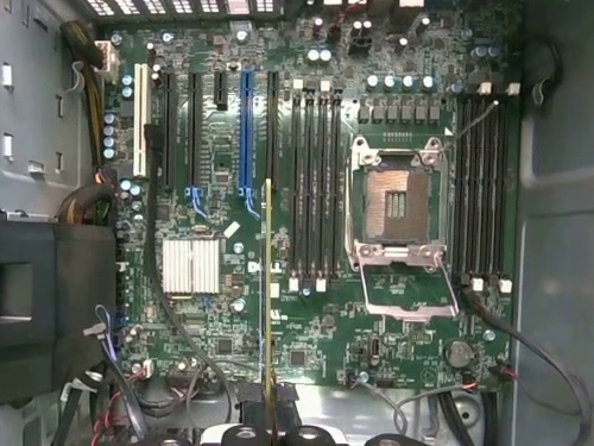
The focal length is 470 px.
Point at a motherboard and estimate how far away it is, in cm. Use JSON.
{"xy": [340, 148], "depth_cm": 36.0}
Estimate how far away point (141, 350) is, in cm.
38.2
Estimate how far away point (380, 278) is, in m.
0.364
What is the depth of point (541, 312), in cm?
32.3
